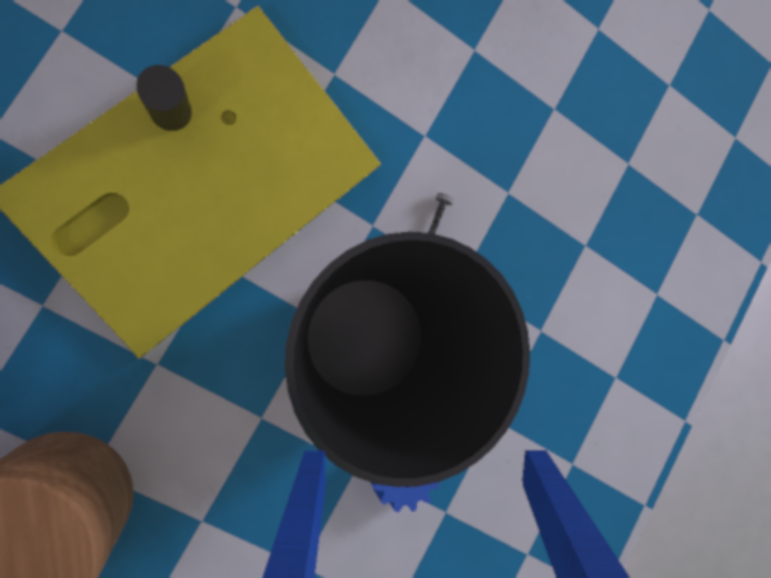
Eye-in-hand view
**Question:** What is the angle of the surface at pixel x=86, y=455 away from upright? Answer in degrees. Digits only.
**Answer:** 0

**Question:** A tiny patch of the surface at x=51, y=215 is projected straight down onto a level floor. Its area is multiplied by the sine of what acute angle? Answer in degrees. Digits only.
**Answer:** 90

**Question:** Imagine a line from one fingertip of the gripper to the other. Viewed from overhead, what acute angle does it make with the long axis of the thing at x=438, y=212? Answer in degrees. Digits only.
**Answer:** 68

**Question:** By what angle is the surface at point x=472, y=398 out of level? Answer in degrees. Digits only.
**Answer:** 81

